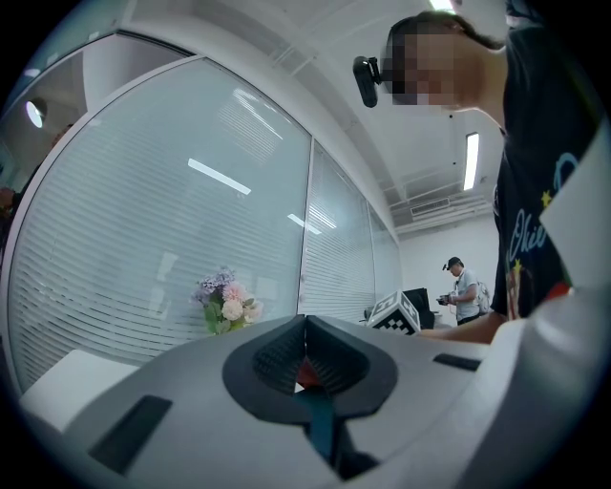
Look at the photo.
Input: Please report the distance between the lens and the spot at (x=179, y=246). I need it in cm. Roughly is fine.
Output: ~36 cm
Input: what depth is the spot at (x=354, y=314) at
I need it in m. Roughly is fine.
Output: ~1.01 m
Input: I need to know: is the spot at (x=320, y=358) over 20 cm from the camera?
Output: no
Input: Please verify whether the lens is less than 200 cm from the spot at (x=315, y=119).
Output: yes
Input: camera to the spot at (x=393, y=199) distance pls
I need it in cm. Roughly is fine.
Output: ~321 cm
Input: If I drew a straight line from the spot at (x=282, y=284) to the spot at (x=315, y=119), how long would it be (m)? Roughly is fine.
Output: ~1.68 m
